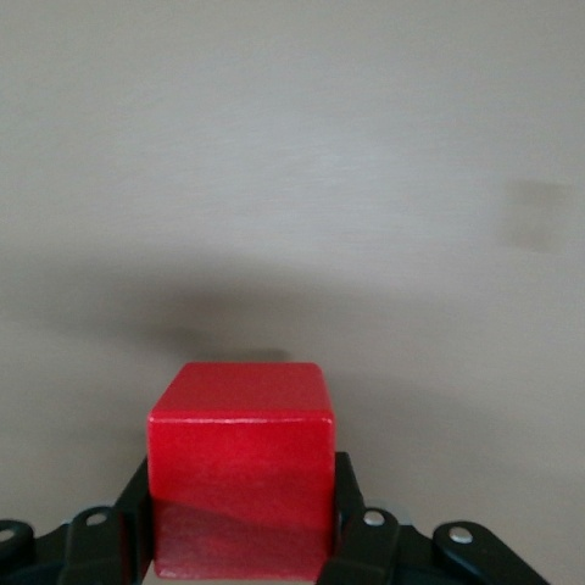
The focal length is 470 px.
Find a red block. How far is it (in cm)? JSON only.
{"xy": [241, 433], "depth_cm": 12.2}
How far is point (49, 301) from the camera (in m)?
0.202
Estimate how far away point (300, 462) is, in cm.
12.3
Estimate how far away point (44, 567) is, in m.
0.103
